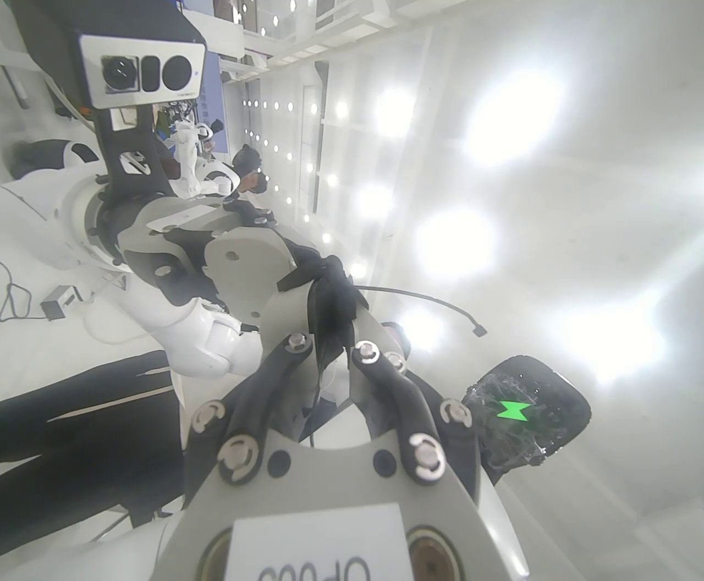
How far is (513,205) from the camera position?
326.7 centimetres

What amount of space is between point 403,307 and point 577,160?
306.5 cm

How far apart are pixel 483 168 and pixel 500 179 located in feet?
1.00

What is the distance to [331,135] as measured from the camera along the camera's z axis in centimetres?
541.6

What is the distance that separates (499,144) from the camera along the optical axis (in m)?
3.27

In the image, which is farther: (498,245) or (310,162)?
(310,162)

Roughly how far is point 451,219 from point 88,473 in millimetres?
4351

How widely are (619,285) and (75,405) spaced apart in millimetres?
4386

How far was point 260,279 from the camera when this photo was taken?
134 mm

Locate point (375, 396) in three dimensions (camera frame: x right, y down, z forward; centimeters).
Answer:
(1.2, 3.5, 7.9)

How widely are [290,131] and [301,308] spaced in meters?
7.43

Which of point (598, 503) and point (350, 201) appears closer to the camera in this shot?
point (598, 503)

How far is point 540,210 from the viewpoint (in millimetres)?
3065

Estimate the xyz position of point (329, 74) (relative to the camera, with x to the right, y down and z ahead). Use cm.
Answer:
(-19.8, -451.0, 516.6)

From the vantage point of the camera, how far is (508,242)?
3.38m

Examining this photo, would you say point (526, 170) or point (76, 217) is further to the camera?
point (526, 170)

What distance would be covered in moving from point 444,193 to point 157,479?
14.422ft

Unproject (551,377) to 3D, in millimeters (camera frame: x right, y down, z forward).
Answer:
(397, 164, 456)

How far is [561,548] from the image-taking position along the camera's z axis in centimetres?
313.1

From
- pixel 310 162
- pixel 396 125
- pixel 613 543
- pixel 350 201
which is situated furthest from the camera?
pixel 310 162

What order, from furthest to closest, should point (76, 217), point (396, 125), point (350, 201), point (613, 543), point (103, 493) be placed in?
point (350, 201), point (396, 125), point (613, 543), point (103, 493), point (76, 217)

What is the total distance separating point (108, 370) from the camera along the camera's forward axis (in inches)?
28.48

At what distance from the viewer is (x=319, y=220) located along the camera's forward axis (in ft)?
20.62
